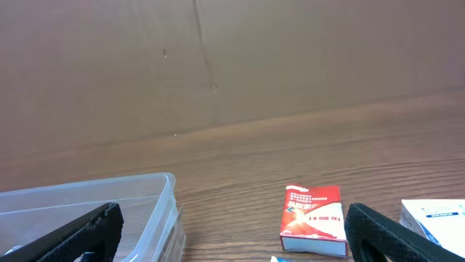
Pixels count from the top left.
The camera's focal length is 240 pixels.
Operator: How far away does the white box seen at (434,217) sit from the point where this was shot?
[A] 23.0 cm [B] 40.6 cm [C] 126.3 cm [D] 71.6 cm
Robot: A
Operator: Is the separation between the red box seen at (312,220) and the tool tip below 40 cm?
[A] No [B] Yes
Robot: B
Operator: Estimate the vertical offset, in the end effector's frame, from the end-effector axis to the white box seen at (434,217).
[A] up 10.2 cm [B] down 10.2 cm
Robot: B
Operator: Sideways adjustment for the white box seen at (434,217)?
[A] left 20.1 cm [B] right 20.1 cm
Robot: B
